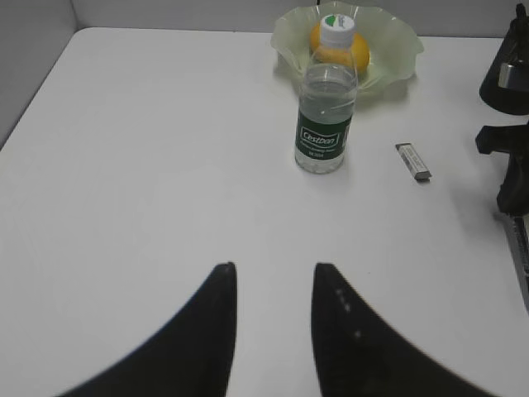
Question: Using the camera on my hand, how far up or down is the bottle at (329, 86) from where I point, in centimeters?
Answer: up 2.3 centimetres

Question: Please tell me the depth of the bottle at (329, 86) as seen from the camera. Report lengths in centimeters.
Answer: 39.3 centimetres

Question: What side-to-side motion aligns the claw with the bottle at (329, 86), in centimeters?
Answer: right 5.8 centimetres

